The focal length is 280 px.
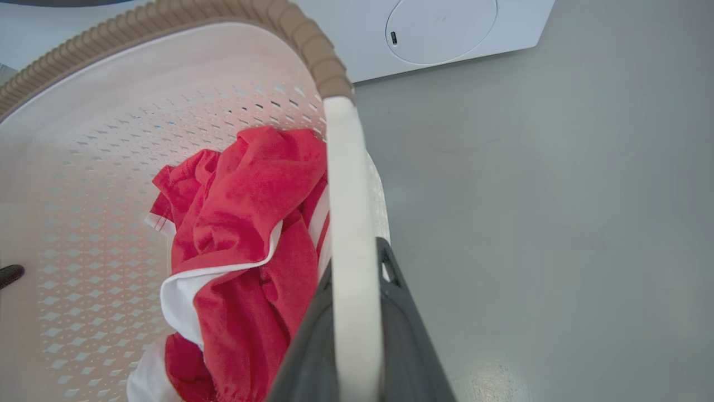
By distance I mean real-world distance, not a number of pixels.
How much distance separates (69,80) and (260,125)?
110 millimetres

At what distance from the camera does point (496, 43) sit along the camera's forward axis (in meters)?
0.28

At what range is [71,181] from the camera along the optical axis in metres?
0.21

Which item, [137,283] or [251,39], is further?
[137,283]

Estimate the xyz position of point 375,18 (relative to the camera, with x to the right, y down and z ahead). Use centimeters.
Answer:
(1.7, -20.4, 26.9)

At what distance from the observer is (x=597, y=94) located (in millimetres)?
254

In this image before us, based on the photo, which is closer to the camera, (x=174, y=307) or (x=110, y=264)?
(x=174, y=307)

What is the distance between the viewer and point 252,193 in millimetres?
155

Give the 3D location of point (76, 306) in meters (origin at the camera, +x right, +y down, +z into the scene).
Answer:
(-0.230, 0.068, 0.214)

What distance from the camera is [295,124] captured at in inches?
7.21

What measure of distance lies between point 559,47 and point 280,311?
358 mm

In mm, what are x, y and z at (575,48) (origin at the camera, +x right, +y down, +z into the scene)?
(217, -175, 264)

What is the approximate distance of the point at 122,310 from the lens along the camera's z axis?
23.8 centimetres

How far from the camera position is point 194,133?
0.688ft

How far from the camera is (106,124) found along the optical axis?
0.19 meters

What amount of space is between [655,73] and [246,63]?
347 mm

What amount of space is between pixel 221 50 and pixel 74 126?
0.14 metres

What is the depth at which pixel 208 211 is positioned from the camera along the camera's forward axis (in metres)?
0.16

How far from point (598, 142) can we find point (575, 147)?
0.060ft

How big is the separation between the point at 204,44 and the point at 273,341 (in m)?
0.17

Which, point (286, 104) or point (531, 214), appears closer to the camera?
point (286, 104)
